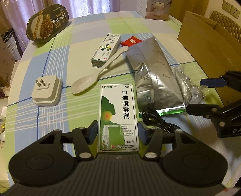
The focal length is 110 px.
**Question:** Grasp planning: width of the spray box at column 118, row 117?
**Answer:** My estimate is 5.0 centimetres.

